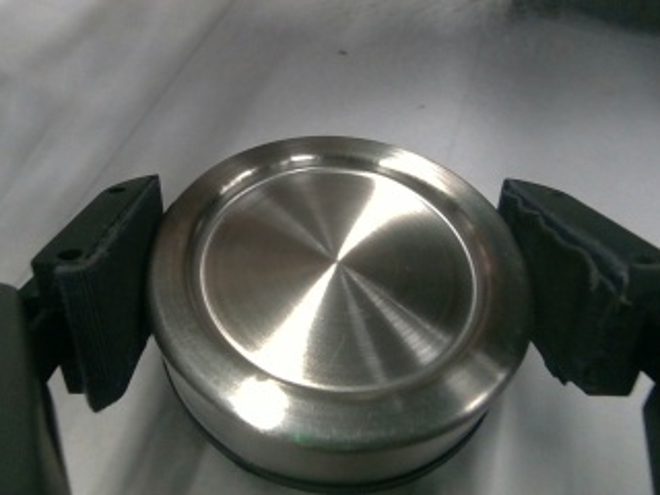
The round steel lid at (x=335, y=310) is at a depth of 3.1 inches.
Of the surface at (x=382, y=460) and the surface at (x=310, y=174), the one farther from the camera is the surface at (x=310, y=174).
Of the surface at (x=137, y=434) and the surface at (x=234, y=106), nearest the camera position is the surface at (x=137, y=434).
